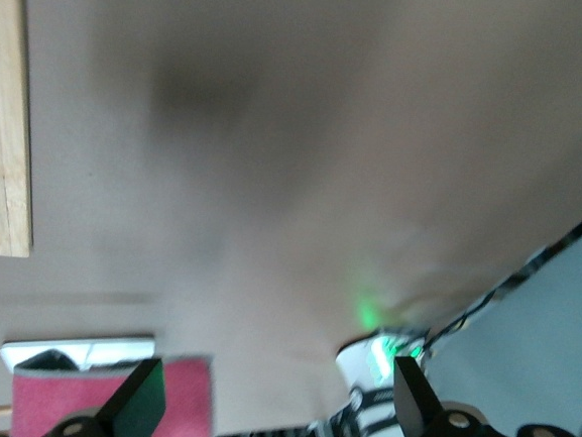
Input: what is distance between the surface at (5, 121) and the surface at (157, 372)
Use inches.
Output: Just about 13.0 in.
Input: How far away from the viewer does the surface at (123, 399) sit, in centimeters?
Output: Depth: 12.3 cm.
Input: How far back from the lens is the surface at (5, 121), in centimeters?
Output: Depth: 36.0 cm.
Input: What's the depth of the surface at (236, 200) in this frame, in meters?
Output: The surface at (236, 200) sits about 0.501 m away.
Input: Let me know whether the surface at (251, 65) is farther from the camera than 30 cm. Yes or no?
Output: yes
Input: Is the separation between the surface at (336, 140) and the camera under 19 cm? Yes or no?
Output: no
